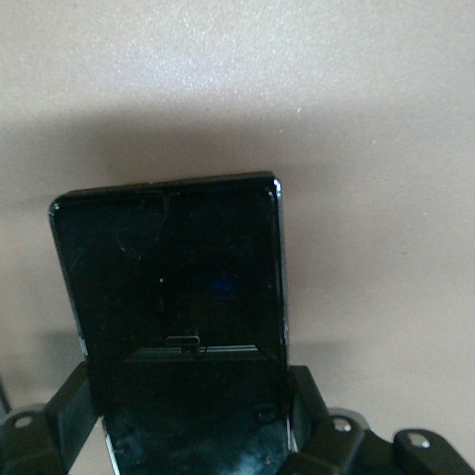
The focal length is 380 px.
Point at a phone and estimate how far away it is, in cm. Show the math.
Position in the image: (173, 266)
Opposite edges: (80, 341), (285, 321)
Apparent size = sqrt((285 - 80)**2 + (341 - 321)**2) = 206 px
Physical size ~ 7.1 cm
Distance = focal length * physical size / apparent size = 380 * 7.1 / 206 = 13.1 cm
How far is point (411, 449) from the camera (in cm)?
9.6
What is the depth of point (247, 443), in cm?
14.1
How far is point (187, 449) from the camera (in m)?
0.143
